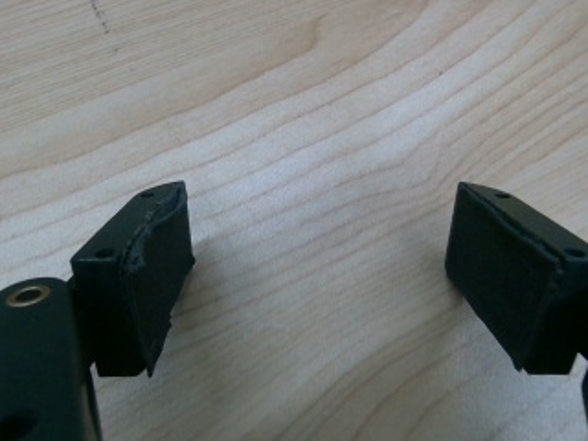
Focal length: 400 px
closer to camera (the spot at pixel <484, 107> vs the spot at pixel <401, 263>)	the spot at pixel <401, 263>
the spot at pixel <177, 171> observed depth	11.5 cm
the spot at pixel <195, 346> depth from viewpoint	9.4 cm
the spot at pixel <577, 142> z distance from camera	12.3 cm
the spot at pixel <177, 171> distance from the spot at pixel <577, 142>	12.3 cm
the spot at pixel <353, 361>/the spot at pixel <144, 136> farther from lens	the spot at pixel <144, 136>
